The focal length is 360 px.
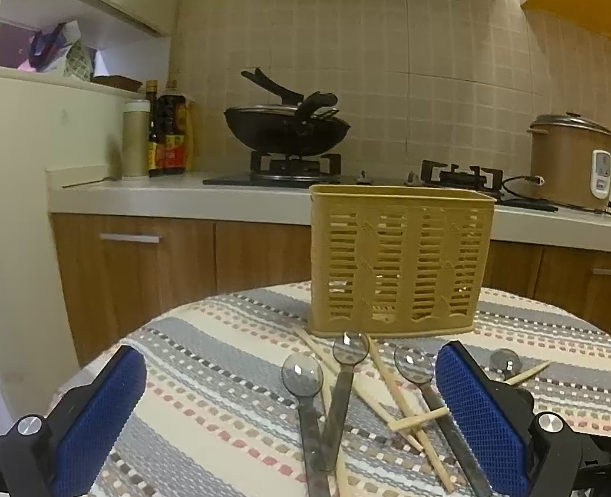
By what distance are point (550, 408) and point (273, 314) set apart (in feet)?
1.019

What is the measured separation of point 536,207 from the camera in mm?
629

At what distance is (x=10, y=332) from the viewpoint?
53.6 cm

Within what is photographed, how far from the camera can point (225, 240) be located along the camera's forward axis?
0.630 meters

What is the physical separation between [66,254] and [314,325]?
2.060 ft

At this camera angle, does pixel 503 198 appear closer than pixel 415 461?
No

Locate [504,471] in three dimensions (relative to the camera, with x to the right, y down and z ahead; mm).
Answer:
(46, 51, 63)

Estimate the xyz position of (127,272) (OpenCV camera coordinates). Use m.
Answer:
(-0.361, 0.049, 0.675)

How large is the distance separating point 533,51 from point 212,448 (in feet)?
4.637

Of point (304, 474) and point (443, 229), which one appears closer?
point (304, 474)

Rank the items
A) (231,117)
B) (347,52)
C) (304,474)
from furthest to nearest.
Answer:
(347,52) > (231,117) > (304,474)

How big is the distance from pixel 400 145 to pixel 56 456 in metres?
1.174

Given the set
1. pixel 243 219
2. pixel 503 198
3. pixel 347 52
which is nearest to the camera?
pixel 243 219

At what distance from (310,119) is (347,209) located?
1.522 feet

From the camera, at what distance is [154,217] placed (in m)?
0.632

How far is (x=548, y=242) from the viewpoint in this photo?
552mm

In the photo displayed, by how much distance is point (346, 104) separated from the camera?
3.589 ft

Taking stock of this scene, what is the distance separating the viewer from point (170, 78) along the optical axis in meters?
1.122

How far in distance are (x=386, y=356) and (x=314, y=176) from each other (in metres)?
0.564

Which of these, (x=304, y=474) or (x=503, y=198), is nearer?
(x=304, y=474)

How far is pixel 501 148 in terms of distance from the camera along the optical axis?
3.497 feet

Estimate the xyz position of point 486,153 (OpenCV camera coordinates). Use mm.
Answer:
(608, -314, 1077)

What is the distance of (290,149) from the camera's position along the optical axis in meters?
0.815
